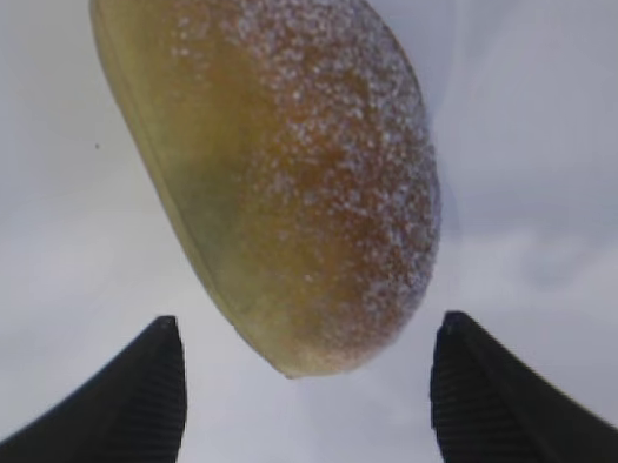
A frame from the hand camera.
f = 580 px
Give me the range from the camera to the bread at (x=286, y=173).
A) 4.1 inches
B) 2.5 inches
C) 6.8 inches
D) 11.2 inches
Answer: A
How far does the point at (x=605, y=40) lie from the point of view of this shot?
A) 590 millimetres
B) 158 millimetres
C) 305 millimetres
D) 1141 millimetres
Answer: B
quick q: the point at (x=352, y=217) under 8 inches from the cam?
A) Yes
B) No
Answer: A
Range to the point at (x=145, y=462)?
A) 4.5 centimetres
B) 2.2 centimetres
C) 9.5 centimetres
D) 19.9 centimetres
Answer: C
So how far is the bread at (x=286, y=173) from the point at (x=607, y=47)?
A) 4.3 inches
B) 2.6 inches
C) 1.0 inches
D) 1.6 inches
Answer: A
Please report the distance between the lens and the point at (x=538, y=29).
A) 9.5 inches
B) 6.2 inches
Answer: B
